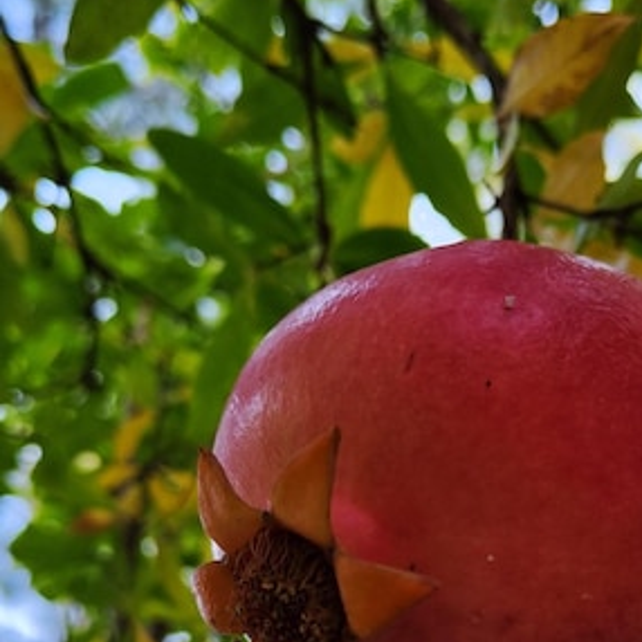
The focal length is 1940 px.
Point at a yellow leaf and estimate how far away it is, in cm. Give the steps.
Position in the image: (560, 63)
Edges: (501, 113), (620, 14)
Size in pixels = √((620 - 501)² + (113 - 14)²) = 155 px
Real size ≈ 3.1 cm
Distance from the camera = focal length × real size / size in pixels = 1940 × 3.1 / 155 = 38.8 cm
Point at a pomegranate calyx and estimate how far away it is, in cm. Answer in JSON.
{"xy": [299, 591], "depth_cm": 29.5}
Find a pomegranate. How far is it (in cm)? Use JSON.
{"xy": [488, 512], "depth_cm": 28.3}
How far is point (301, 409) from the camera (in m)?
0.300
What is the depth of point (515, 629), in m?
0.283
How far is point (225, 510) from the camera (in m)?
0.295
